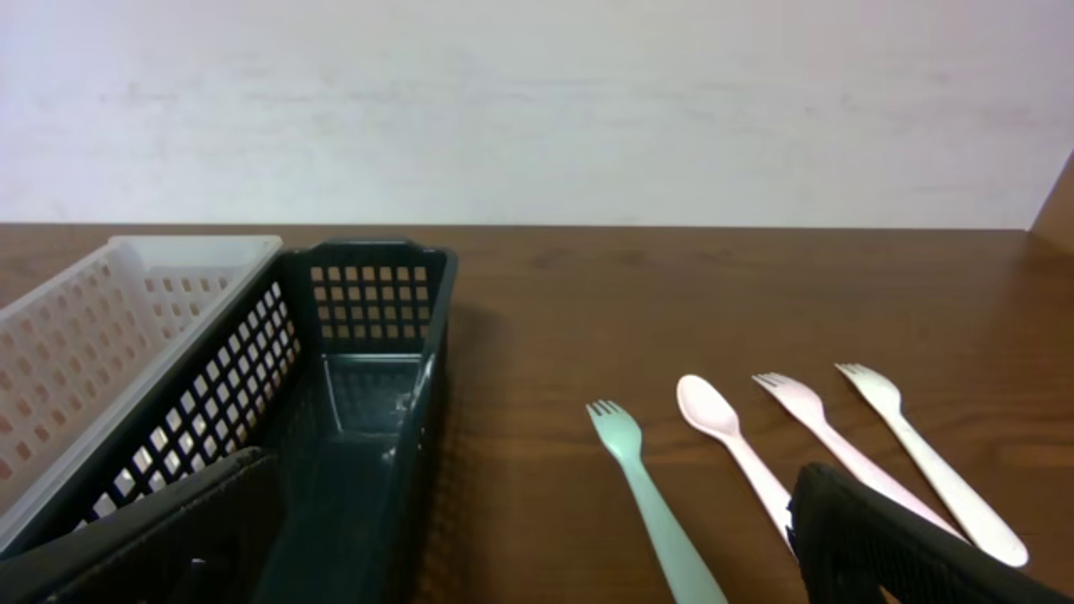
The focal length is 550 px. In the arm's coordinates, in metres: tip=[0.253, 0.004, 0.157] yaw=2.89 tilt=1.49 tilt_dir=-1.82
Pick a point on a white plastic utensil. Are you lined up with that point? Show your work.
White plastic utensil: at (979, 519)
Where the gripper would land if lowered vertically: below the image
Gap right in the image ≈ 0.224 m
Gap up in the image ≈ 0.126 m
Image right, in the arm's axes = (cos(yaw), sin(yaw)) = (cos(2.89), sin(2.89)) = (-0.969, 0.249)
Image up, in the arm's axes = (-sin(yaw), cos(yaw)) = (-0.249, -0.969)
Move = gap right × image right + gap up × image up = 0.224 × (-0.969, 0.249) + 0.126 × (-0.249, -0.969) = (-0.248, -0.066) m
Target = tip + move = (0.253, 0.004) + (-0.248, -0.066) = (0.005, -0.062) m
Distance to move = √((-0.248)² + (-0.066)²) = 0.257 m
Lined up (within 0.02 m)? 0.257 ≥ 0.02, so no
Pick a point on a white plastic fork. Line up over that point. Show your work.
White plastic fork: at (792, 393)
Where the gripper would land if lowered vertically: below the image
Gap right in the image ≈ 0.166 m
Gap up in the image ≈ 0.224 m
Image right, in the arm's axes = (cos(yaw), sin(yaw)) = (cos(2.89), sin(2.89)) = (-0.969, 0.249)
Image up, in the arm's axes = (-sin(yaw), cos(yaw)) = (-0.249, -0.969)
Move = gap right × image right + gap up × image up = 0.166 × (-0.969, 0.249) + 0.224 × (-0.249, -0.969) = (-0.217, -0.176) m
Target = tip + move = (0.253, 0.004) + (-0.217, -0.176) = (0.036, -0.172) m
Distance to move = √((-0.217)² + (-0.176)²) = 0.279 m
Lined up before the move (within 0.02 m)? 0.279 ≥ 0.02, so no
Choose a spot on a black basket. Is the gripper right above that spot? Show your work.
Black basket: at (307, 378)
Where the gripper would land if lowered vertically: below the image
Gap right in the image ≈ -0.167 m
Gap up in the image ≈ 0.239 m
Image right, in the arm's axes = (cos(yaw), sin(yaw)) = (cos(2.89), sin(2.89)) = (-0.969, 0.249)
Image up, in the arm's axes = (-sin(yaw), cos(yaw)) = (-0.249, -0.969)
Move = gap right × image right + gap up × image up = -0.167 × (-0.969, 0.249) + 0.239 × (-0.249, -0.969) = (0.102, -0.273) m
Target = tip + move = (0.253, 0.004) + (0.102, -0.273) = (0.355, -0.269) m
Distance to move = √(0.102² + (-0.273)²) = 0.291 m
Lined up (within 0.02 m)? 0.291 ≥ 0.02, so no
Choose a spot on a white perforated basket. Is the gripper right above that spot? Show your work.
White perforated basket: at (98, 329)
Where the gripper would land if lowered vertically: below the image
Gap right in the image ≈ -0.284 m
Gap up in the image ≈ 0.224 m
Image right, in the arm's axes = (cos(yaw), sin(yaw)) = (cos(2.89), sin(2.89)) = (-0.969, 0.249)
Image up, in the arm's axes = (-sin(yaw), cos(yaw)) = (-0.249, -0.969)
Move = gap right × image right + gap up × image up = -0.284 × (-0.969, 0.249) + 0.224 × (-0.249, -0.969) = (0.219, -0.288) m
Target = tip + move = (0.253, 0.004) + (0.219, -0.288) = (0.472, -0.284) m
Distance to move = √(0.219² + (-0.288)²) = 0.362 m
Lined up (within 0.02 m)? 0.362 ≥ 0.02, so no
